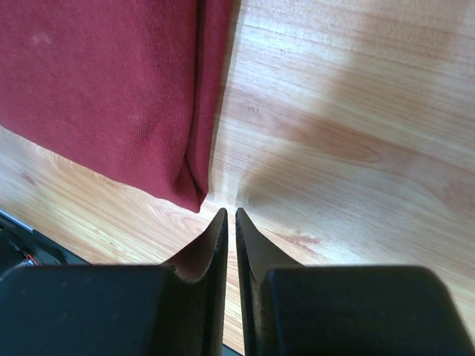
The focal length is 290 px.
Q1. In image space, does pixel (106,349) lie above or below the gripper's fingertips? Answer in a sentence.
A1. In the picture, pixel (106,349) is below the gripper's fingertips.

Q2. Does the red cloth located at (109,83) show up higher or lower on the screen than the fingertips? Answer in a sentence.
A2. In the picture, the red cloth located at (109,83) appears higher than the fingertips.

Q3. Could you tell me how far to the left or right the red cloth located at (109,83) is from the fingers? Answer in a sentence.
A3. Lining my fingers up with the red cloth located at (109,83) takes a sideways move of 5.0 cm left.

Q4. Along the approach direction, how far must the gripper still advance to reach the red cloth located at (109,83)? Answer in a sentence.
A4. Along the gripper's pointing direction, the red cloth located at (109,83) lies ahead of the fingertips by 2.3 cm.

